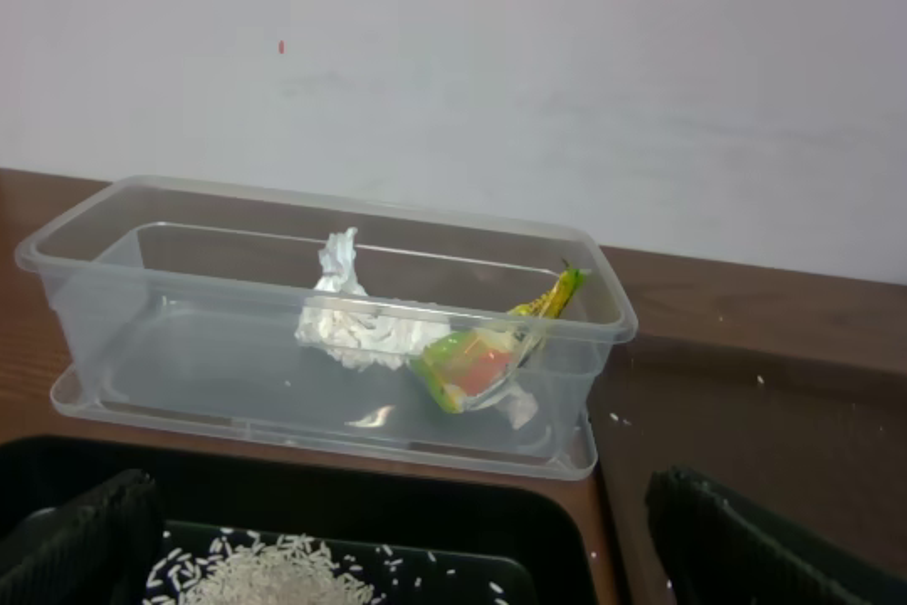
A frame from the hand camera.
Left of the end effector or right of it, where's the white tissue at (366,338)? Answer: left
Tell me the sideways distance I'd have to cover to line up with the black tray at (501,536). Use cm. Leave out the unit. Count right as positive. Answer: 4.9
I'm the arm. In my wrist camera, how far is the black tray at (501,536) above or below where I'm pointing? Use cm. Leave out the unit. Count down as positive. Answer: 14.5
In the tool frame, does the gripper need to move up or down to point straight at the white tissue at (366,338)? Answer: down
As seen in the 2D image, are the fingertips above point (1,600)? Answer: yes
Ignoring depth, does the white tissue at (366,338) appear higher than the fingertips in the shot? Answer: yes
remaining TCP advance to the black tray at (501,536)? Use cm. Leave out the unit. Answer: 11.6
